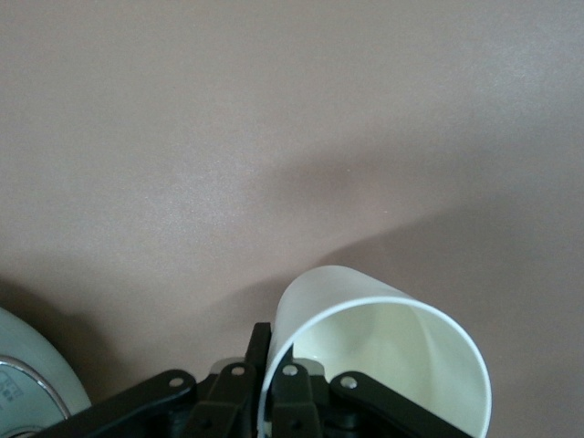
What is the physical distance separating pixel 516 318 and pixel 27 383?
0.323m

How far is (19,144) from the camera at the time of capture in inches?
9.91

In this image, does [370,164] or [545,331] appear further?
[545,331]

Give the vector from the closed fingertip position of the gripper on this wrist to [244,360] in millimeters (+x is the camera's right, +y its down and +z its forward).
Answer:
(-8, -13, -38)

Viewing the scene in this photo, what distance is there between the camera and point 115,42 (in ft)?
0.798

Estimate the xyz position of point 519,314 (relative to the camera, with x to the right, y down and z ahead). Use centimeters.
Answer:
(17.7, 7.2, 27.7)

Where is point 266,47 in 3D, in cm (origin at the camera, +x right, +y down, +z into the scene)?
(-1.9, -12.2, 24.6)

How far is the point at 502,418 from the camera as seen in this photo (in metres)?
0.289

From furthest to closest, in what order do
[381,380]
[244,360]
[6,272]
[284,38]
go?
[6,272], [284,38], [381,380], [244,360]

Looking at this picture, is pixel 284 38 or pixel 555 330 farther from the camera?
pixel 555 330

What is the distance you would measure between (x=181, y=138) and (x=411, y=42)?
0.177 meters

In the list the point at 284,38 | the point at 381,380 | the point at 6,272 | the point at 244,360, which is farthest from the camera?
the point at 6,272

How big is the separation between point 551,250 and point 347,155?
0.574 feet

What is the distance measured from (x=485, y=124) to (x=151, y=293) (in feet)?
0.914

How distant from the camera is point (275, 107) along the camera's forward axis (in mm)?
251

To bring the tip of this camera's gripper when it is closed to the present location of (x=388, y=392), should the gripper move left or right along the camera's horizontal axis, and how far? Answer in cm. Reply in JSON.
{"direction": "right", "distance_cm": 3.8}

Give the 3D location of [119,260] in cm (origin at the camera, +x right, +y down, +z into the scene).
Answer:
(-13.2, 2.8, 26.5)

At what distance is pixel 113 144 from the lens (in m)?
0.253

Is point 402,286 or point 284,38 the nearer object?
point 284,38

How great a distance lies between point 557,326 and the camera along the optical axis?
0.914 feet

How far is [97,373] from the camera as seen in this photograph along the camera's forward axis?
27.8cm

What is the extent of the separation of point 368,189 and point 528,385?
0.210 meters

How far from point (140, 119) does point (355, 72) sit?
0.157m

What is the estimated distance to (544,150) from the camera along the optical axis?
0.259 metres

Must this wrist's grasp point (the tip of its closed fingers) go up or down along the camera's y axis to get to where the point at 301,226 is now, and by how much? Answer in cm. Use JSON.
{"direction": "up", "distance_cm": 5.9}

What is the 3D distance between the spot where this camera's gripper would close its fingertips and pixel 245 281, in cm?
11.0

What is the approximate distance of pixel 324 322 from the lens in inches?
8.70
